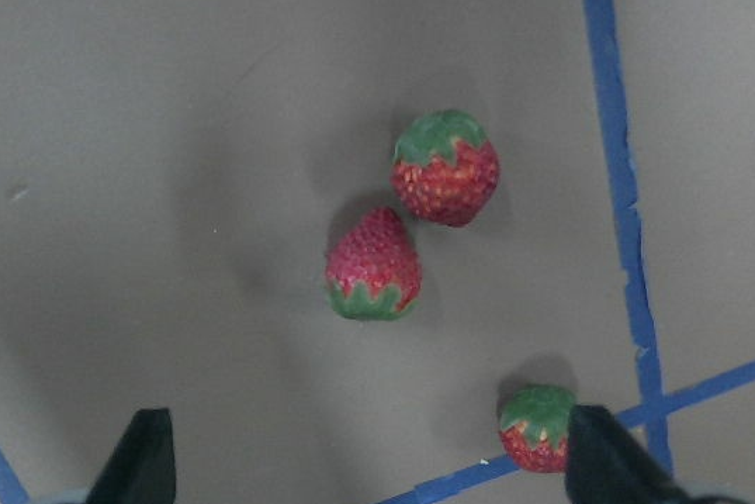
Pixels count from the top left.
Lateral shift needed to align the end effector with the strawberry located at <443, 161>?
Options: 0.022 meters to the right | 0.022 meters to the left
0.022 meters to the right
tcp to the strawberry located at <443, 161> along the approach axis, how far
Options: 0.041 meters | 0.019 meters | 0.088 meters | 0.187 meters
0.041 meters
